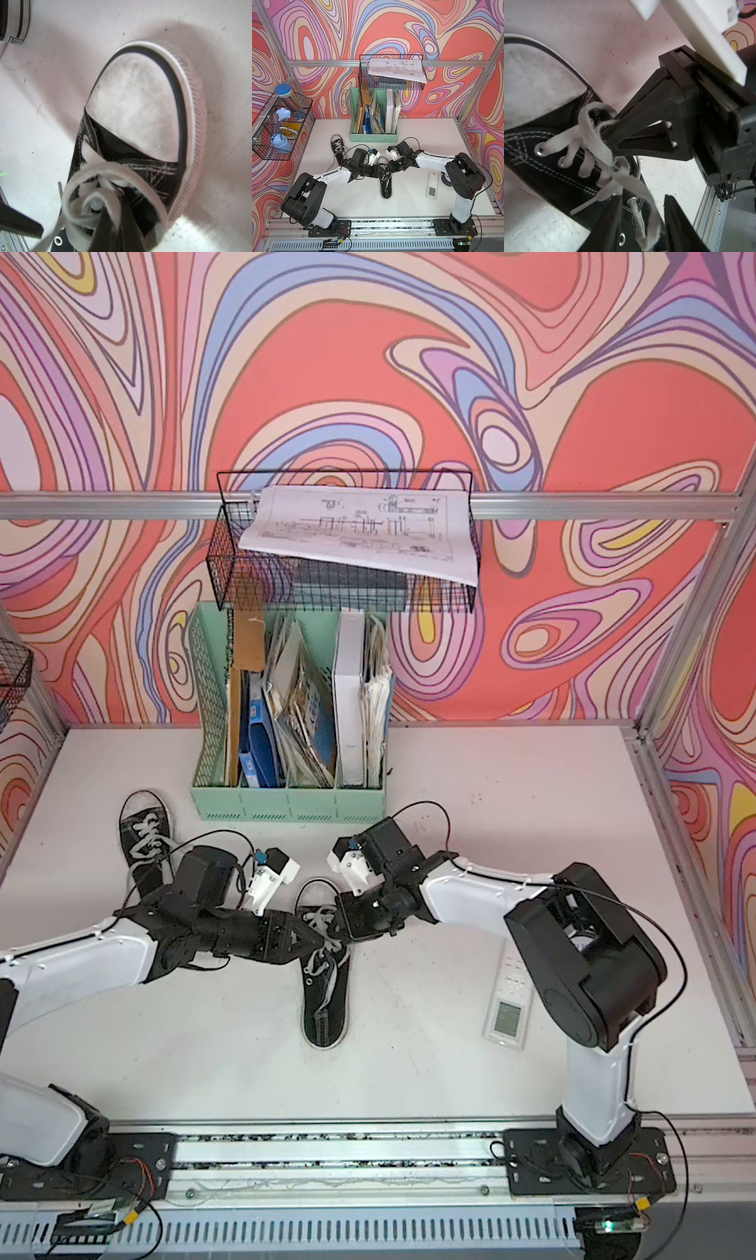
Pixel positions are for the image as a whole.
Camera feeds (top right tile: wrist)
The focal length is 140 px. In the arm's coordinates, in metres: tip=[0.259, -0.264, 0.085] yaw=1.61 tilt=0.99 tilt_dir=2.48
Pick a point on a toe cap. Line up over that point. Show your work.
Toe cap: at (523, 76)
Where the gripper would land: (592, 188)
Offset right in the picture ~ -0.070 m
Offset up in the picture ~ 0.074 m
Picture right, in the arm's axes = (cos(yaw), sin(yaw)) = (cos(1.61), sin(1.61)) = (-0.039, 0.999)
Picture up, in the arm's axes = (-sin(yaw), cos(yaw)) = (-0.999, -0.039)
Move = offset right * picture right + offset up * picture up = -0.070 * (-0.039, 0.999) + 0.074 * (-0.999, -0.039) = (-0.071, -0.073) m
Goal = tip + move = (0.259, -0.264) + (-0.071, -0.073) = (0.188, -0.337) m
Distance to move = sqrt((-0.071)**2 + (-0.073)**2) = 0.102 m
Lined up to begin with (within 0.02 m)? 0.102 >= 0.02, so no
